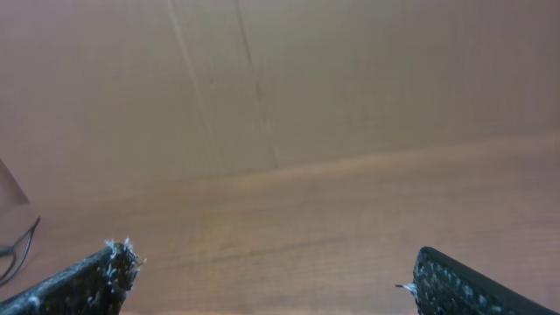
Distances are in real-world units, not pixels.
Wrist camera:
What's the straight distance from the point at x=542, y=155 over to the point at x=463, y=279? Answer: The distance separating the point at x=542, y=155 and the point at x=463, y=279 is roughly 0.561m.
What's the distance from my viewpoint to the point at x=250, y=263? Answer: Looking through the camera, the point at x=250, y=263 is about 0.409m away.
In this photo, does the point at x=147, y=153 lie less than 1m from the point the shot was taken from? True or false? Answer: True.
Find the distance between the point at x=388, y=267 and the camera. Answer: The distance from the camera to the point at x=388, y=267 is 0.345m.
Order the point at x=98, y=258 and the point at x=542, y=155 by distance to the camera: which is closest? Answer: In this photo, of the point at x=98, y=258 and the point at x=542, y=155, the one closer to the camera is the point at x=98, y=258.
